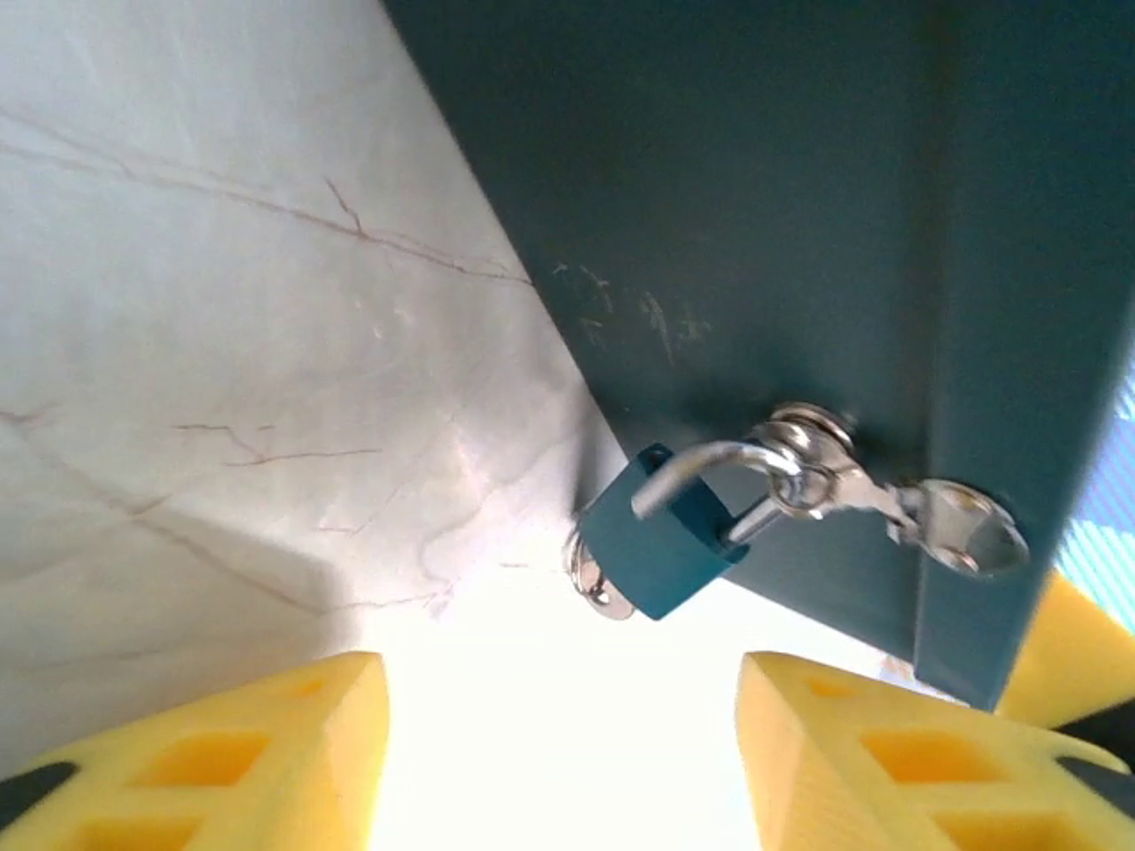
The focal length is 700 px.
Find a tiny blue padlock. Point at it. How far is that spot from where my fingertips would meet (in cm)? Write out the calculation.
Where the fingertips would meet: at (563, 691), depth ≈ 9.3 cm
Tiny blue padlock: at (664, 557), depth ≈ 11.6 cm
Ahead = object depth - fingertip depth = 11.6 - 9.3 = 2.3 cm
Right of the fingertips ≈ 1.7 cm
Down from the fingertips ≈ -1.3 cm
Distance = √(ahead² + right² + down²) = √(2.3² + 1.7² + (-1.3)²) = 3.1 cm
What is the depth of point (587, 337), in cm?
11.1
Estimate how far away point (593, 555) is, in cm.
12.5
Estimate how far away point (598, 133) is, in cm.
7.3
